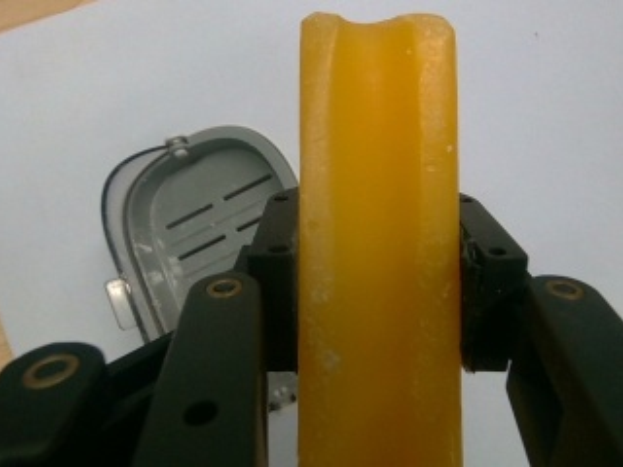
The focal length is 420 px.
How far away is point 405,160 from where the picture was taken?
0.084m

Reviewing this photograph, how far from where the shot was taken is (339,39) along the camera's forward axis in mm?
86

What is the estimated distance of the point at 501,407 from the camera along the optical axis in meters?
0.225

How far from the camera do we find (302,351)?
84 mm

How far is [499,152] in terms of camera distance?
25.5cm

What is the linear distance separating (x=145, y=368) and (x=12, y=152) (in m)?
0.215

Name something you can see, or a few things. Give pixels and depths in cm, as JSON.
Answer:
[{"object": "grey container", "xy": [185, 224], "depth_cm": 20.3}, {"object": "orange bar", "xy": [378, 242], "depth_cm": 8.3}]

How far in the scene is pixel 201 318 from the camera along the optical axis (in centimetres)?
7.0

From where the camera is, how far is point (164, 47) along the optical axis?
0.253 m

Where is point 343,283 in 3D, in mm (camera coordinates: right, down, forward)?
(6, 10, 83)

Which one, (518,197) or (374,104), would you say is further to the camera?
(518,197)

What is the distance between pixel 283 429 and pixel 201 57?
0.700 ft

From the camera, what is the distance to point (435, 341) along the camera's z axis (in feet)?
0.265

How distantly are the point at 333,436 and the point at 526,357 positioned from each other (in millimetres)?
40

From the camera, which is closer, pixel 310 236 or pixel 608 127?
pixel 310 236

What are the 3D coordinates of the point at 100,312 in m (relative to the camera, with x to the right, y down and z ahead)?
(-0.107, 0.040, 0.221)

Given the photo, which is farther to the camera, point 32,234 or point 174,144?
point 32,234

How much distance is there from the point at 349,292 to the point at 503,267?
29 mm
